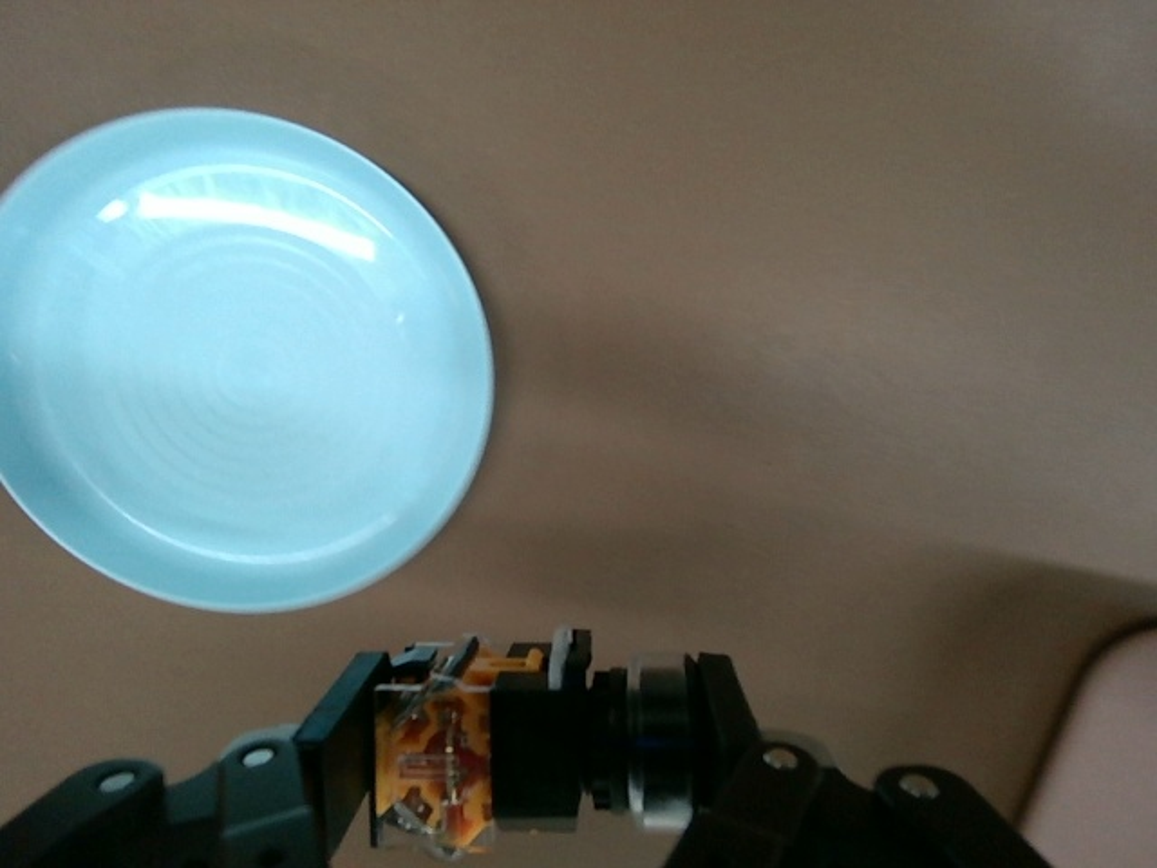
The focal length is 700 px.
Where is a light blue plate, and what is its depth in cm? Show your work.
Pixel: (246, 371)
Opposite edges: (246, 113), (246, 610)
Size in pixels = 610 - 113 = 497 px
True size ≈ 18.5 cm
Depth = focal length · true size / size in pixels = 700 · 18.5 / 497 = 26.1 cm
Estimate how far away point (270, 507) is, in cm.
27.8
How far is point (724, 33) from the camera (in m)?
0.27
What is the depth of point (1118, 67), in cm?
30.3
